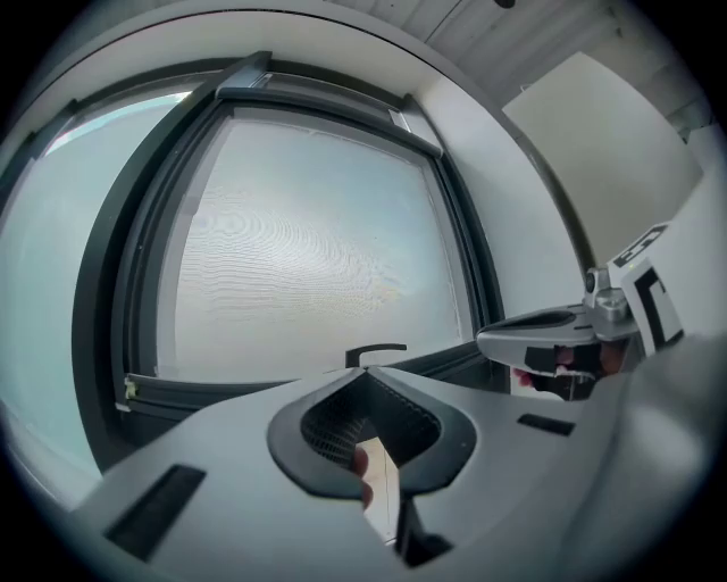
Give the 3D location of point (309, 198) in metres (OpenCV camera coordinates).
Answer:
(-0.137, -0.228, 0.390)

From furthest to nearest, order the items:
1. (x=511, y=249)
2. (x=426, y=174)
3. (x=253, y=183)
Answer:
(x=426, y=174) > (x=511, y=249) > (x=253, y=183)

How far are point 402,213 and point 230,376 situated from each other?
609 millimetres

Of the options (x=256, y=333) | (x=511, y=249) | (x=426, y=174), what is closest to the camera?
(x=256, y=333)

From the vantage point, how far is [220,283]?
26.9cm

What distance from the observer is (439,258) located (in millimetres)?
544

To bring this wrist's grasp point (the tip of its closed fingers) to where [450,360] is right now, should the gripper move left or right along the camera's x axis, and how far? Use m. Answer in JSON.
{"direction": "right", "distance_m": 0.205}

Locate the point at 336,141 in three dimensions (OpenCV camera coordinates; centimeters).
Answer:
(-9.6, -51.3, 48.3)

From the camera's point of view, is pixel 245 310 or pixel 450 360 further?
pixel 450 360

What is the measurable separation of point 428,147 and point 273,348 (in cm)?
84.2

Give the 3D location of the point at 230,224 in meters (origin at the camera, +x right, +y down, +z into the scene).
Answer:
(-0.283, -0.137, 0.295)

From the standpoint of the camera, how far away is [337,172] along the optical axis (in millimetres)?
449

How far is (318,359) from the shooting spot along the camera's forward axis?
0.317 meters

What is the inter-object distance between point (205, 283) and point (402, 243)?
48.7 centimetres

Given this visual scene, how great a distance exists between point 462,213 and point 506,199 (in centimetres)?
15.4

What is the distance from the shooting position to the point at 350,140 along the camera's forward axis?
508 millimetres

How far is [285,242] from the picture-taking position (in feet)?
1.120

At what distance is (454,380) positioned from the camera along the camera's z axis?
363mm

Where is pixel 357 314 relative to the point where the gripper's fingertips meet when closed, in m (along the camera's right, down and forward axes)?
(-0.024, 0.002, 0.265)

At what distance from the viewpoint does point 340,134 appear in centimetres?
48.2

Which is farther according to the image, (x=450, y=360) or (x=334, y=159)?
(x=334, y=159)

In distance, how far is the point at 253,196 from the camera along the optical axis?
329mm

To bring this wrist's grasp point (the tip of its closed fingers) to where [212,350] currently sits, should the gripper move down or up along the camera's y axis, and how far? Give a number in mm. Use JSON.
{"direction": "down", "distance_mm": 57}

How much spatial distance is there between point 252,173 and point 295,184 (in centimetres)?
11.6

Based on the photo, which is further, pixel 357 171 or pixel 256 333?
pixel 357 171

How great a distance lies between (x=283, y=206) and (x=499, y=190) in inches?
25.80

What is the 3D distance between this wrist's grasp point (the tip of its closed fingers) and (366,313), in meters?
0.275
